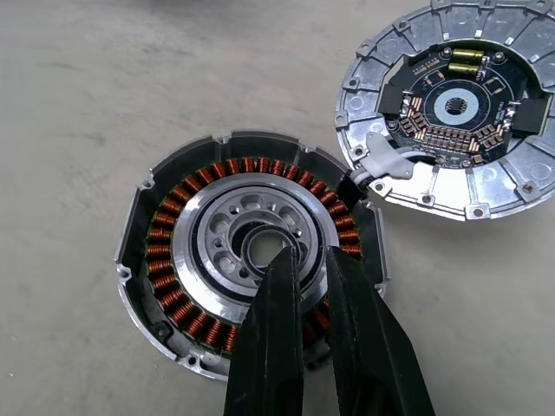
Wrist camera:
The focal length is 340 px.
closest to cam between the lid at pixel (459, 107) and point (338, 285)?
Point (338, 285)
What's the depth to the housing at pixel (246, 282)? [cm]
9.9 cm
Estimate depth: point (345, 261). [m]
0.084 m
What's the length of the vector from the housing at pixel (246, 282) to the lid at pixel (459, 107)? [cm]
8.4 cm
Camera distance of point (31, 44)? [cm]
15.1 cm
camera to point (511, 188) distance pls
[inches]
3.7 in
